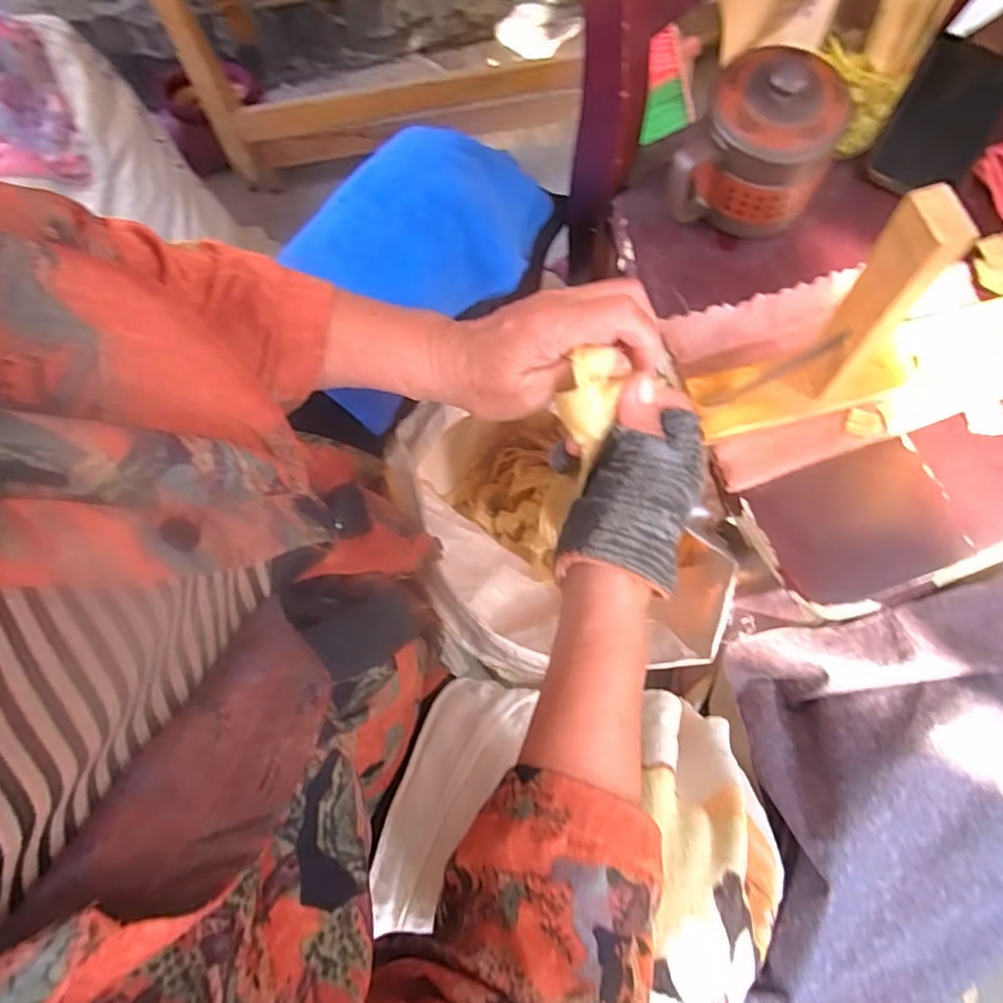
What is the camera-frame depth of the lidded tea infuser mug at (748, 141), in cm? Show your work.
Edges: (812, 52), (714, 227)
Actual span across the line of sight ~ 14.7 cm
Span in the image = sqrt((812 - 714)**2 + (227 - 52)**2) = 201 px
Focal length ~ 610 px
Distance from the camera = focal length * actual span / span in the image = 610 * 14.7 / 201 = 44.6 cm
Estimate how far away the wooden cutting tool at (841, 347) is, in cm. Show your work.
Edges: (707, 443), (971, 219)
Actual span across the line of sight ~ 20.6 cm
Span in the image = sqrt((971 - 707)**2 + (443 - 219)**2) = 346 px
Distance from the camera = focal length * actual span / span in the image = 610 * 20.6 / 346 = 36.3 cm
